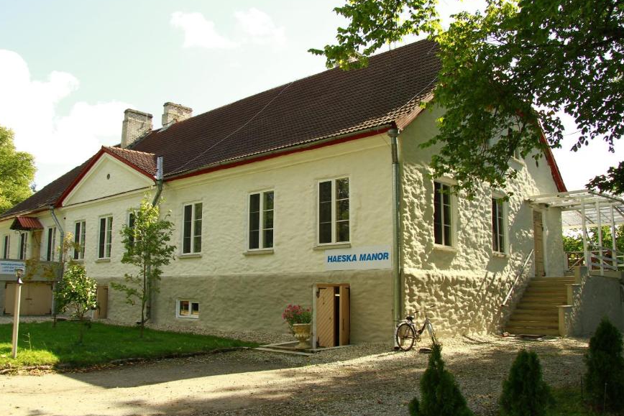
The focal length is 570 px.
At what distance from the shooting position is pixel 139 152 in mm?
22725

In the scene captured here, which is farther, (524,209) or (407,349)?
(524,209)

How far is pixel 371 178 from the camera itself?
46.8 ft

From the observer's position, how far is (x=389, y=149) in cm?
1402

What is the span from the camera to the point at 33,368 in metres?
10.6

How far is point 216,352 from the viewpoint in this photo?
13.1 m

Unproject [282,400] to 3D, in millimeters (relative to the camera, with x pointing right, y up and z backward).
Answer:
(-426, -2746, -8134)

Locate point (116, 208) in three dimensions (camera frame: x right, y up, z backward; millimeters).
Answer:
(-7726, 0, -22353)

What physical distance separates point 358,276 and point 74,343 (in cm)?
688

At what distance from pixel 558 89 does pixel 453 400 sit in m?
7.22

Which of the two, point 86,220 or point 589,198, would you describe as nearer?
point 589,198

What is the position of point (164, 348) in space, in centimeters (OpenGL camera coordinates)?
(-332, -316, -1280)

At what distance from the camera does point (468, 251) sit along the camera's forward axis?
16206 mm

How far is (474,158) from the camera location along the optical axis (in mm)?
11163

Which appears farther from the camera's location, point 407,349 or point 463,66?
point 407,349

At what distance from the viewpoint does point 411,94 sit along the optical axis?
50.3ft

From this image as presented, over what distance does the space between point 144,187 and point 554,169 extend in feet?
50.6

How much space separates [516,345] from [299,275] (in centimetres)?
571

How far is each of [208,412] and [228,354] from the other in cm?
546

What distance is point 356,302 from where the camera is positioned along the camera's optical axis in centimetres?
1406

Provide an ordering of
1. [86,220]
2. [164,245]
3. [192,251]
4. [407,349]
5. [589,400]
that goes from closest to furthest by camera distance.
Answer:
1. [589,400]
2. [407,349]
3. [164,245]
4. [192,251]
5. [86,220]

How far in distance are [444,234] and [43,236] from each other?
68.9 ft

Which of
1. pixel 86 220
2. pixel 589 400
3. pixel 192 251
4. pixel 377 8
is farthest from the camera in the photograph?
pixel 86 220
